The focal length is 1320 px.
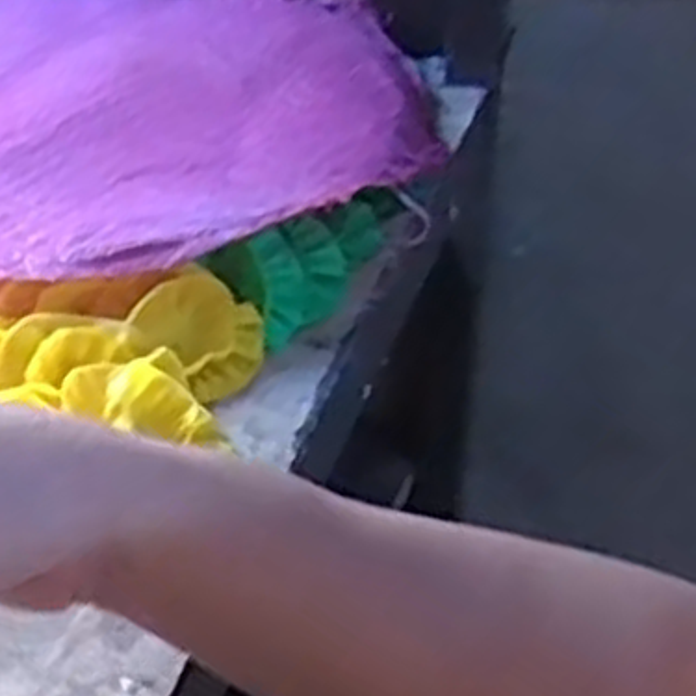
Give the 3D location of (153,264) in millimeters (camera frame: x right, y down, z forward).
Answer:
(-79, -34, 533)

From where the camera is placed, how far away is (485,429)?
980mm

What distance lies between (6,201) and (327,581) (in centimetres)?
31.3

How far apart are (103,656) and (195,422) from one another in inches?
4.44

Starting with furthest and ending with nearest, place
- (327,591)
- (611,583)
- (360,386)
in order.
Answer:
(360,386), (611,583), (327,591)

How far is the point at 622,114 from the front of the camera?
949 mm

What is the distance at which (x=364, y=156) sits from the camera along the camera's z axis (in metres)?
0.649

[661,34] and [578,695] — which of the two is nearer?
[578,695]

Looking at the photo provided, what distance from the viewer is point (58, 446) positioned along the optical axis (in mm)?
319

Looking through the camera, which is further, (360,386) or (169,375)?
(360,386)

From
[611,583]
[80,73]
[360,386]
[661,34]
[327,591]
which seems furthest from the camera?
[661,34]

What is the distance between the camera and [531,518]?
1020 millimetres

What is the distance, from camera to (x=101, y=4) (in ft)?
2.660

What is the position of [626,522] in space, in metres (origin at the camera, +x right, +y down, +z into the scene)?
(0.212, 0.135, 1.042)

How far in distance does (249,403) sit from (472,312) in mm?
423

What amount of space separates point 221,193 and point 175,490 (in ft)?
0.908

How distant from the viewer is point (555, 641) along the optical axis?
0.350m

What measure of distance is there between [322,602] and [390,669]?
2.7 cm

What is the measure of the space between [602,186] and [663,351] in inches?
5.78

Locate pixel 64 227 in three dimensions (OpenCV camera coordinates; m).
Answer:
(-0.121, -0.051, 0.554)

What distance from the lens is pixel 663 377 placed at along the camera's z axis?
1.008 m

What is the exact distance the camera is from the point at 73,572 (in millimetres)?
325

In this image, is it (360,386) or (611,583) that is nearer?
(611,583)
